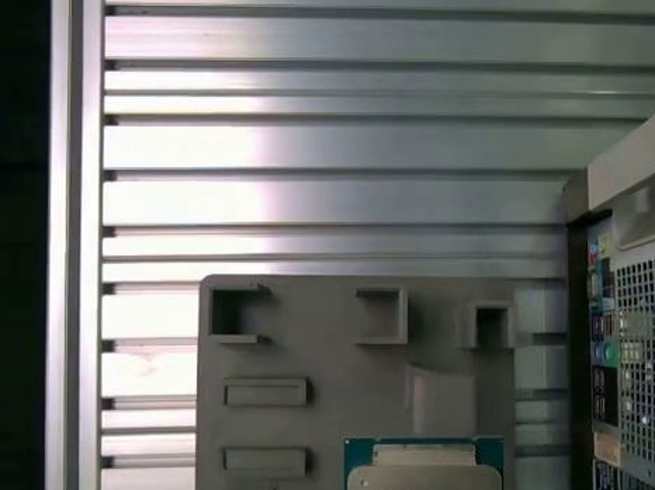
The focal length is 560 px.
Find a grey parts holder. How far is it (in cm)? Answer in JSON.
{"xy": [315, 361], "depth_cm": 38.3}
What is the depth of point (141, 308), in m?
0.385
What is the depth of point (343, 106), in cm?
39.8
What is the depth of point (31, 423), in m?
1.177
